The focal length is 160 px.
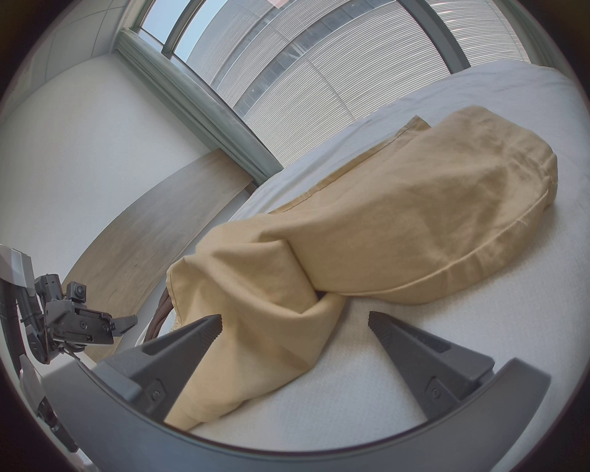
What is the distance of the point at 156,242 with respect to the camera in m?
0.653

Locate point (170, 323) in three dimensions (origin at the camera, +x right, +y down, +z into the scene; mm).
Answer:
(-223, 155, 218)

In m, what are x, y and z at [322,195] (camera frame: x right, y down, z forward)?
(0.041, -0.060, 0.224)

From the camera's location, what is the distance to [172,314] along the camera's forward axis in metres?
0.231

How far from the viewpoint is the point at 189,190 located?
85.9 cm

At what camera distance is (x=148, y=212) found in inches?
25.97

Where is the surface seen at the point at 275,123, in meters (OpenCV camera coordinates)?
(-0.128, -0.777, 0.943)

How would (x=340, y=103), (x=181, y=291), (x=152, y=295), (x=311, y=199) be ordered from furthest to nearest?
1. (x=340, y=103)
2. (x=152, y=295)
3. (x=311, y=199)
4. (x=181, y=291)

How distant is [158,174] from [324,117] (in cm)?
108.4

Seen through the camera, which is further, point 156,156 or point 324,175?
point 156,156

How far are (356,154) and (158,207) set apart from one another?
97.9 centimetres

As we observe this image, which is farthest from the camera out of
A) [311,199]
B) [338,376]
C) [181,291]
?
[311,199]

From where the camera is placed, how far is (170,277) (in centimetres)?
15.1

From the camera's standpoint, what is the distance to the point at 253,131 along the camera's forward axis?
1.045 metres

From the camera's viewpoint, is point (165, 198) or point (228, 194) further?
point (228, 194)

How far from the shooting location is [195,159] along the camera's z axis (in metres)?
0.984

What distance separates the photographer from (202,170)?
0.957 metres

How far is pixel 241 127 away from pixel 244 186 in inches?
17.03

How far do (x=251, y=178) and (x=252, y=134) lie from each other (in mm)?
337

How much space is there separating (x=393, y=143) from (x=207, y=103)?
1277 mm

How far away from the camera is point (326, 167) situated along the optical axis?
0.311 metres

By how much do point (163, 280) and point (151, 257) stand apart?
126mm

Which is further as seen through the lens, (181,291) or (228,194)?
(228,194)
